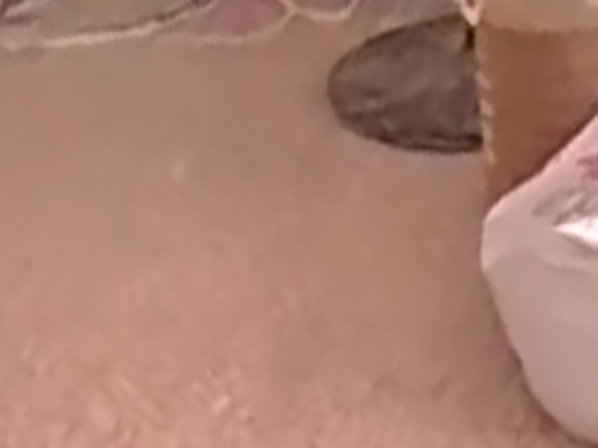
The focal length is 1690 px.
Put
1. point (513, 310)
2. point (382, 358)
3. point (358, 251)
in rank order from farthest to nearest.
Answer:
point (358, 251), point (382, 358), point (513, 310)

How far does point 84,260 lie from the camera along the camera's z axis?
1.84 m

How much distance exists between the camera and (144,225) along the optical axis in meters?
1.91

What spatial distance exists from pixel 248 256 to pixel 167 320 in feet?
0.51

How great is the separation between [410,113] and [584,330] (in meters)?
0.70

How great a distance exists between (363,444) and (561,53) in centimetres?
44.5

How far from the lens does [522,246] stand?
1440 mm

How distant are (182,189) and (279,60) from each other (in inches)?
11.47

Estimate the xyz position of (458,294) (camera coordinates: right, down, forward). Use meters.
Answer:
(0.161, 0.071, 1.709)

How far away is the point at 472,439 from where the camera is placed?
1.48 metres

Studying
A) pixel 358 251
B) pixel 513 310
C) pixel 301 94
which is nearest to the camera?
pixel 513 310

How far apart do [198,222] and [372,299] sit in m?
0.27

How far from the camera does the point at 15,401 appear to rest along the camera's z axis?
1.59 m

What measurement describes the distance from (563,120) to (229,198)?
1.476ft

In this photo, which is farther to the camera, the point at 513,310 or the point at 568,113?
the point at 568,113

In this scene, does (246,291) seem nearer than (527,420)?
No

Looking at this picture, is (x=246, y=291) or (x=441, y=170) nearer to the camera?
(x=246, y=291)

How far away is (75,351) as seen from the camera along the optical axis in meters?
1.69

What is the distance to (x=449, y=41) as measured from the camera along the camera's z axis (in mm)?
2101

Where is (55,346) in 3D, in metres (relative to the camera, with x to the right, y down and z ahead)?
(-0.237, 0.121, 1.701)

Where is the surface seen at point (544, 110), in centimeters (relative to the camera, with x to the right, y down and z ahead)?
(24.4, -11.3, 167.3)

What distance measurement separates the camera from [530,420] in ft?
4.86

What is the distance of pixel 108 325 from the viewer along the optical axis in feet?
5.67
